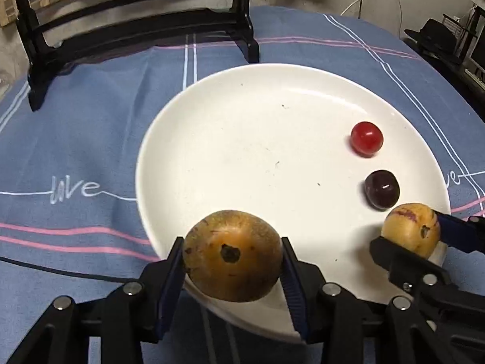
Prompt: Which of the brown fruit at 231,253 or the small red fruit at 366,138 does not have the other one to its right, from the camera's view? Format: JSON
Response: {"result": "the small red fruit"}

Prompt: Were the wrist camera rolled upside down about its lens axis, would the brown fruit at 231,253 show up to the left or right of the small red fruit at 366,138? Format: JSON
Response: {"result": "right"}

